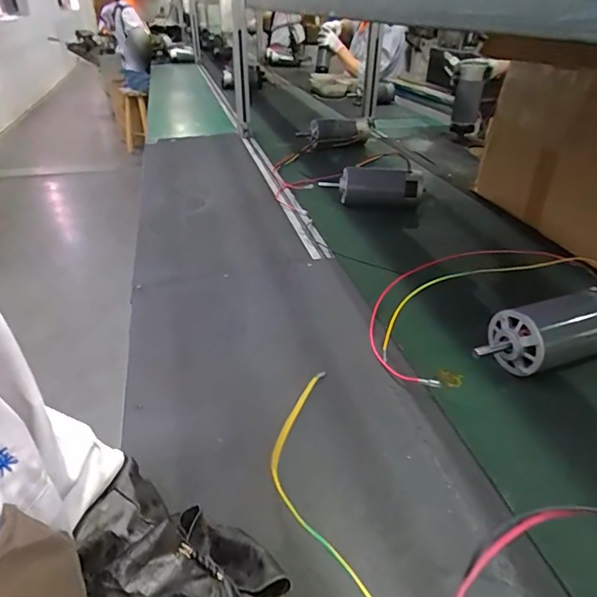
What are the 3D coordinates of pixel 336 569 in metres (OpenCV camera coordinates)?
(0.030, 0.211, 0.340)

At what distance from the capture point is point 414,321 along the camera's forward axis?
0.63 metres

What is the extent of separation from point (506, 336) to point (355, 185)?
553 mm

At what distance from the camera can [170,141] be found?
53.82 inches

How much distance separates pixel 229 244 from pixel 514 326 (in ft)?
1.69

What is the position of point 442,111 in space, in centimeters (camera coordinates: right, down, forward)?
(54.7, -70.9, 166.1)

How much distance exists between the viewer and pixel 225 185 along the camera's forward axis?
109.6cm

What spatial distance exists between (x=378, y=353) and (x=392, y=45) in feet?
7.68

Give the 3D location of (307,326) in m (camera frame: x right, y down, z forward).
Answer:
(0.013, 0.039, 0.605)

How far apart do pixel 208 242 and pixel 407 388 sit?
0.50 metres

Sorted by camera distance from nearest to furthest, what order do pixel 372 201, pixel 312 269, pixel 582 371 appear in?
pixel 582 371 < pixel 312 269 < pixel 372 201

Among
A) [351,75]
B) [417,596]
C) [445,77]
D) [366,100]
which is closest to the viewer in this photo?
[417,596]

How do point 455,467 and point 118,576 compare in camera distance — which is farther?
point 455,467

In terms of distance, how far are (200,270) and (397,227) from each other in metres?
0.41

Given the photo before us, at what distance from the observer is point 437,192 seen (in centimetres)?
109.6

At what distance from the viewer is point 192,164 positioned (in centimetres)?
121.3

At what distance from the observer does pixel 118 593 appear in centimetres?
27.9

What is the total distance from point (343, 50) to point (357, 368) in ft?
8.05

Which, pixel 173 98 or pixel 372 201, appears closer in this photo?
pixel 372 201

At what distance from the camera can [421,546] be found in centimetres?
36.6

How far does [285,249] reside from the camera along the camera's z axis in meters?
0.80

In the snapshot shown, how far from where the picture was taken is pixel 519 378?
1.775 ft

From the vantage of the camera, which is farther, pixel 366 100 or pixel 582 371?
pixel 366 100
